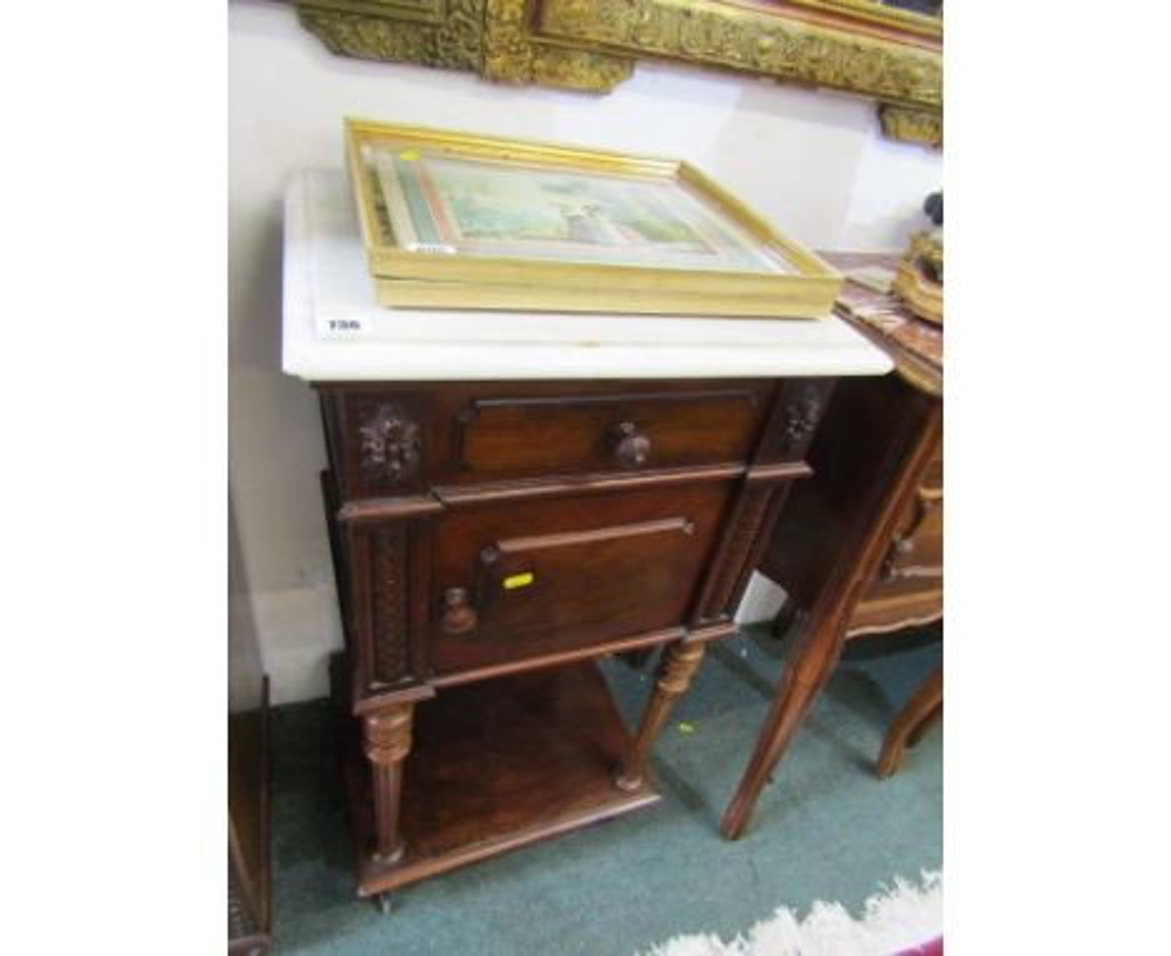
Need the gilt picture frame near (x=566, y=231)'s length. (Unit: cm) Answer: about 36.8 centimetres
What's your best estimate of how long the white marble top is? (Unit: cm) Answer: about 39.8 centimetres
